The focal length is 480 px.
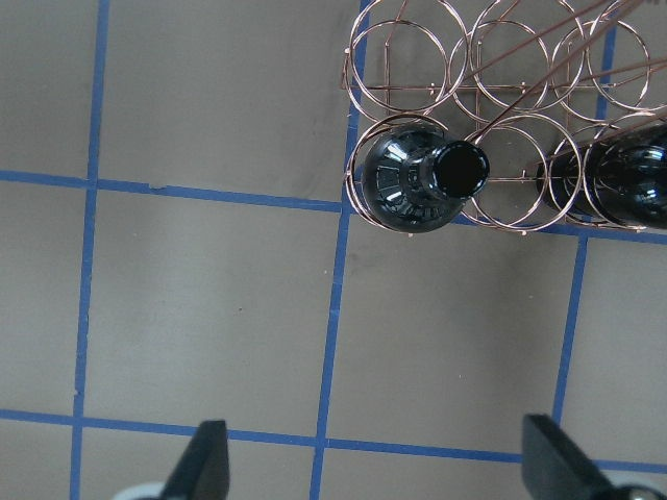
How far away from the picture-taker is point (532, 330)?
1.577 ft

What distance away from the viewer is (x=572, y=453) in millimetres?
119

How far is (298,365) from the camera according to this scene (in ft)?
1.576

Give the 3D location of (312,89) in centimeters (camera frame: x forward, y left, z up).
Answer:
(45.5, 2.6, 14.9)

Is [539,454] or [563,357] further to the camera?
[563,357]

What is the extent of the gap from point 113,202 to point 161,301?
10.6cm

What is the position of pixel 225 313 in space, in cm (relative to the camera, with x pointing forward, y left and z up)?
(47.4, 11.2, -6.5)

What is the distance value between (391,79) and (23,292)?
1.350 feet

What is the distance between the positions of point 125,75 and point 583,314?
50.0 cm

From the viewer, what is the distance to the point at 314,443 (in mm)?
488

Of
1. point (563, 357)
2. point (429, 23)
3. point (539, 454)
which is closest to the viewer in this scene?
point (539, 454)

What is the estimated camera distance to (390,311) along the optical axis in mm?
477

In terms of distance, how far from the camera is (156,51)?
44.9cm

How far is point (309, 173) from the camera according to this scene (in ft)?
1.518

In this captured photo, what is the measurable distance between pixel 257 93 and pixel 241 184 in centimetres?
8.8

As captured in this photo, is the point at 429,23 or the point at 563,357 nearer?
the point at 429,23

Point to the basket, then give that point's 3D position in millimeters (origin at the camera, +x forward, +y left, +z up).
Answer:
(417, 41), at (453, -73, 194)

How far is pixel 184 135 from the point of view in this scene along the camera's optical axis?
1.500 ft
